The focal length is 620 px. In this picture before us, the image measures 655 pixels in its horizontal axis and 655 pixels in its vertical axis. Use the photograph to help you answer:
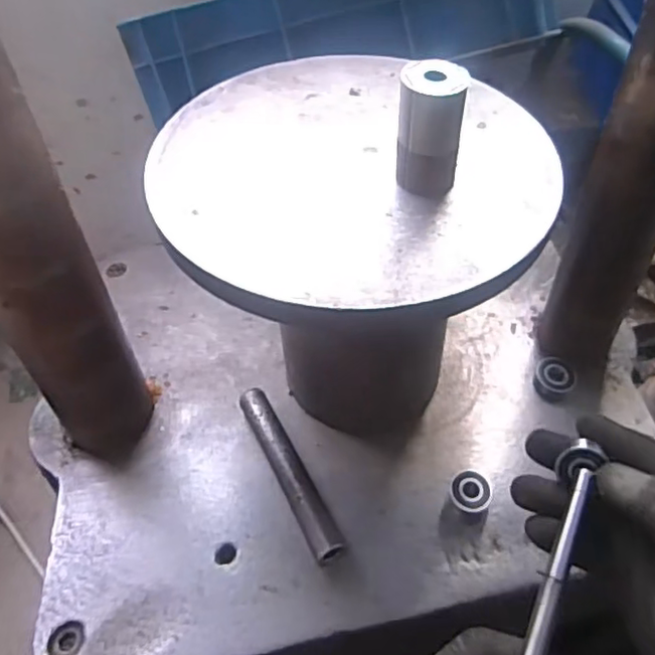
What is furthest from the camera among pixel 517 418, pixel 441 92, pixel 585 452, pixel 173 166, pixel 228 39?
pixel 228 39

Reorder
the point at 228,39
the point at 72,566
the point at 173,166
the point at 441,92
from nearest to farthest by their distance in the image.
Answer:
the point at 441,92, the point at 173,166, the point at 72,566, the point at 228,39

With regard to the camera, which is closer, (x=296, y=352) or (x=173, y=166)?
(x=173, y=166)

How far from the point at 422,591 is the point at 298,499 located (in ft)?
0.335

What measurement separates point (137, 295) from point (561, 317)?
0.381 m

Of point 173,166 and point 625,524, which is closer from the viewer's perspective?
point 625,524

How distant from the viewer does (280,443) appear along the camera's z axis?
47.9cm

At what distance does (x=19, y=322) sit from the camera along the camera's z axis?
384 mm

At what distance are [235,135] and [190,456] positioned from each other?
24.2 centimetres

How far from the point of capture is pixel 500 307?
572 millimetres

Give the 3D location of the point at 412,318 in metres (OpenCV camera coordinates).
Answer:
(0.066, -0.008, 0.472)

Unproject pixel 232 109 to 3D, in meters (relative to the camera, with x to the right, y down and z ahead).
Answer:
(-0.067, -0.156, 0.433)

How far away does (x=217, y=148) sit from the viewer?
40.6 centimetres

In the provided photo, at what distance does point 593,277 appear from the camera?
1.477 feet

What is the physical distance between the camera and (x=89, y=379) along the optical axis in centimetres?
44.2

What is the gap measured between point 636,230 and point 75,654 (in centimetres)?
45.3

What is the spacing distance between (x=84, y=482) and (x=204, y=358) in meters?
0.127

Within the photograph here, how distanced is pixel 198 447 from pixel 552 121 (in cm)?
62.3

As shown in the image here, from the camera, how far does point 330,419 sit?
50.0 centimetres

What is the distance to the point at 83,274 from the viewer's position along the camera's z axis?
15.73 inches

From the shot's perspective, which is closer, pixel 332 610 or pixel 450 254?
pixel 450 254

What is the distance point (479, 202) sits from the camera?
363mm

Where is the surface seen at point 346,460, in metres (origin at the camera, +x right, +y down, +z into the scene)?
(0.017, 0.099, 0.490)
